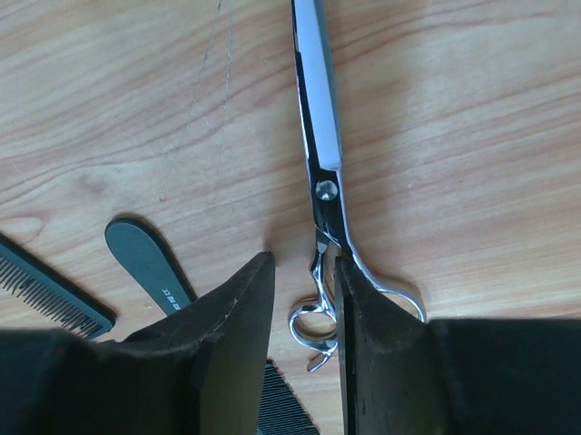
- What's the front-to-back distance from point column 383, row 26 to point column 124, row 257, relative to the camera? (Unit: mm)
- 55 mm
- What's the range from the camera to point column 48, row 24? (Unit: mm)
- 114 mm
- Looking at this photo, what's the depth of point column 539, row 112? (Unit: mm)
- 109 mm
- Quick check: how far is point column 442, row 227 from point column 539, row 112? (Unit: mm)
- 47 mm
